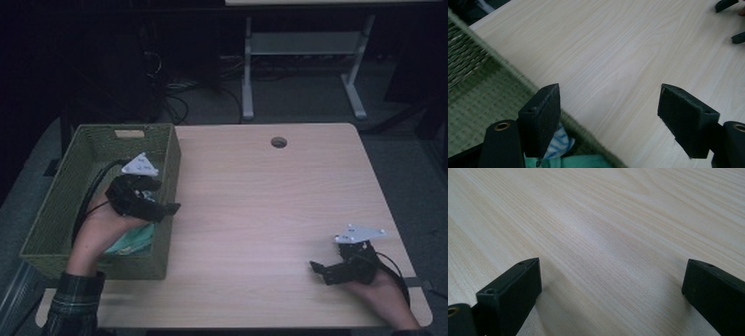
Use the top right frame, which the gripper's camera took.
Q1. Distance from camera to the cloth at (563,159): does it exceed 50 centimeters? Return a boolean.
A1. False

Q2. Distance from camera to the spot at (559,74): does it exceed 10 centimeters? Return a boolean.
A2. True

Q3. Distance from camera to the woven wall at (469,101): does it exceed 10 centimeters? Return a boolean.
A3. True

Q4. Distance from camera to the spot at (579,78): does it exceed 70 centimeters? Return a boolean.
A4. False

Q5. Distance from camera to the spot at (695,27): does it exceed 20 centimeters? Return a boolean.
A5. True

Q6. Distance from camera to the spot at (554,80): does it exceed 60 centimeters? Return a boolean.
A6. False

